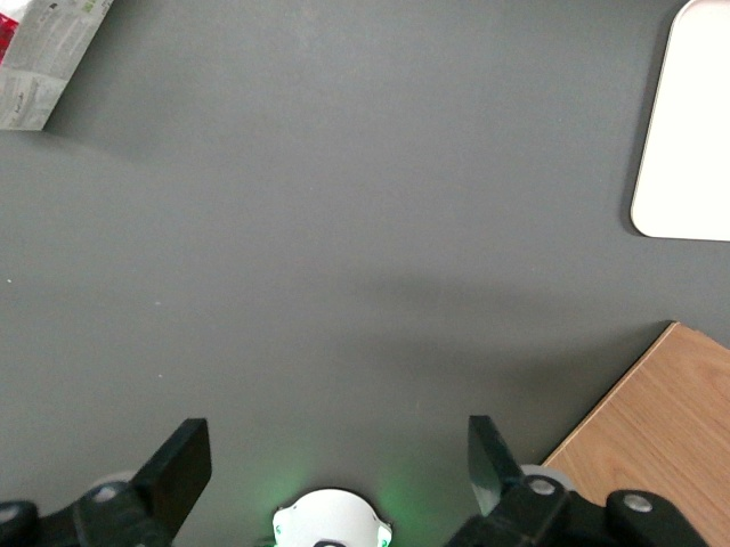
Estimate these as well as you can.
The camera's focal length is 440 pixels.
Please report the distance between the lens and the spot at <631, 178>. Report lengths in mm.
535
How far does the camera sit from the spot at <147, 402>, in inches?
25.6
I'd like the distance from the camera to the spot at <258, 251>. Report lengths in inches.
22.7
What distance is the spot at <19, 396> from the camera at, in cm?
65.4
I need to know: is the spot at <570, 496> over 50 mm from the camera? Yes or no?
Yes
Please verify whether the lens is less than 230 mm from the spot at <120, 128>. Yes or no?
No
